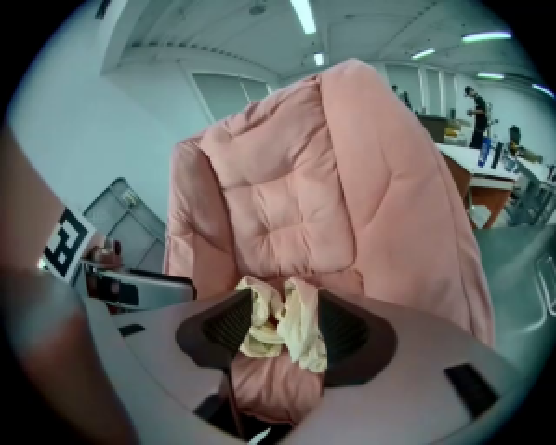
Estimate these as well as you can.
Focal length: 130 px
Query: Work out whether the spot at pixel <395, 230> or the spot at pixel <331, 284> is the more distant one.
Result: I think the spot at pixel <331, 284>.
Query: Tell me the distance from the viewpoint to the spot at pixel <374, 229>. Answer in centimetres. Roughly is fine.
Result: Its depth is about 23 cm.
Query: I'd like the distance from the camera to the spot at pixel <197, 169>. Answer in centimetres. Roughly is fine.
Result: 35 cm.
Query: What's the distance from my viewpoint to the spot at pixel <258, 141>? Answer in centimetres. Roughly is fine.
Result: 29 cm from the camera.
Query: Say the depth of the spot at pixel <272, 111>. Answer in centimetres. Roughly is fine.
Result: Estimated at 26 cm.
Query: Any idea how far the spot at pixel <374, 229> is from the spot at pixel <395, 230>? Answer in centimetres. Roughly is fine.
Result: 5 cm
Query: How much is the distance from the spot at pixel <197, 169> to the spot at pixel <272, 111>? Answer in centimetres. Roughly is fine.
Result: Looks like 27 cm.
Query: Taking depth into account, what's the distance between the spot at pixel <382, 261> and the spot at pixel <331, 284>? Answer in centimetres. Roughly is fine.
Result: I'd say 15 cm.
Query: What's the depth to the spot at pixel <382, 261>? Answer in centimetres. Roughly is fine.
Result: It's about 20 cm away.
